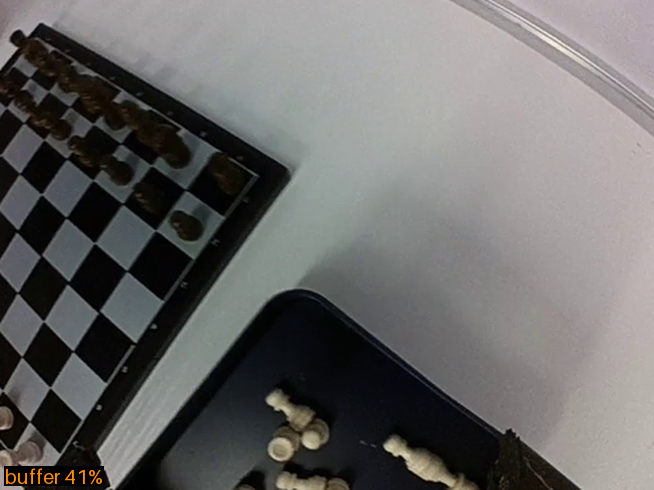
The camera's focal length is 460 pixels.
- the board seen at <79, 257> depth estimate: 0.272 m
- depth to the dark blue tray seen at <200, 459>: 0.255 m
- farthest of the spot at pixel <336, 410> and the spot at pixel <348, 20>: the spot at pixel <348, 20>
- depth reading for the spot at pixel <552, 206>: 0.283 m
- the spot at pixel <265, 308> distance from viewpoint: 0.227 m
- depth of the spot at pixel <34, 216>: 0.280 m
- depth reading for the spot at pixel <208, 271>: 0.268 m
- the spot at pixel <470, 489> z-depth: 0.234 m
